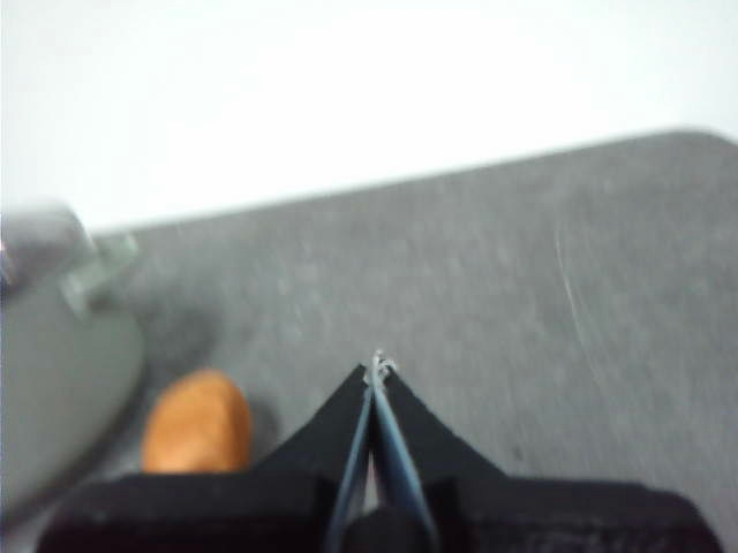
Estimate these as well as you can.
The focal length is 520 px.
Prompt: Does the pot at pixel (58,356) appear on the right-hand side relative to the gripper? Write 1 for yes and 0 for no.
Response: 0

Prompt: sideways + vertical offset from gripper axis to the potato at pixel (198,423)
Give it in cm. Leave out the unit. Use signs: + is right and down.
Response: -10.2, 11.6

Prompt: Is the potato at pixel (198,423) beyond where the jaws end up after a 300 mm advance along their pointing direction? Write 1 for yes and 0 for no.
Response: 0

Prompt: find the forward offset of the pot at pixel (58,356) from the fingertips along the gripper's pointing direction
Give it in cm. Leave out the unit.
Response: 17.1

